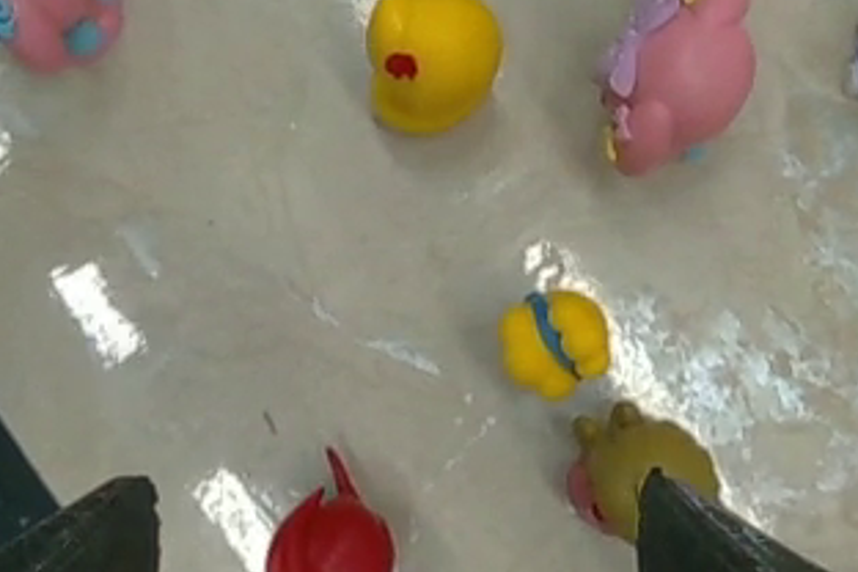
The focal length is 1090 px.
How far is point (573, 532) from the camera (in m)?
0.343
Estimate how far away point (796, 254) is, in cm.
34.1
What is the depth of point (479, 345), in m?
0.343
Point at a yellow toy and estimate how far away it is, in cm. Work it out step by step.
Location: (433, 42)
Edges: (369, 55), (501, 55)
Span in the image = 501 − 369 = 132 px
Real span ≈ 3.7 cm
Distance from the camera = focal length × real span ÷ span in the image = 1090 × 3.7 ÷ 132 = 30.6 cm
